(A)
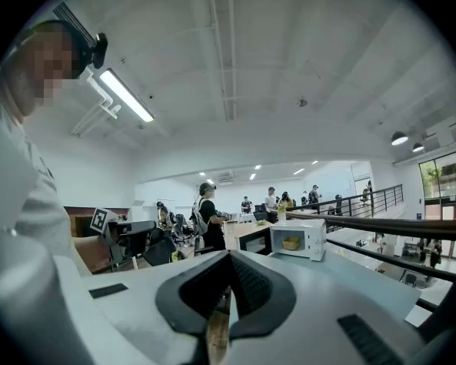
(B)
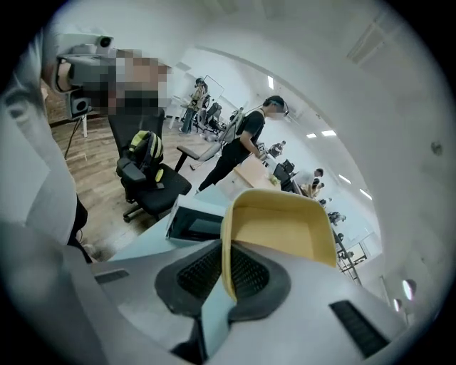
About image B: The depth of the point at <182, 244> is 0.4m.
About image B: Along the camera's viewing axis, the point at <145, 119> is 0.7m out.
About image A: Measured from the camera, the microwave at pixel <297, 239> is 0.8m away.
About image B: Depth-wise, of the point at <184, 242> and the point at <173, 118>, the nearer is the point at <184, 242>.
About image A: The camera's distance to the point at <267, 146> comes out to 2.7m.
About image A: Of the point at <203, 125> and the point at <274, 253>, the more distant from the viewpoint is the point at <203, 125>.
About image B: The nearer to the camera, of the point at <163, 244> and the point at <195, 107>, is the point at <163, 244>.
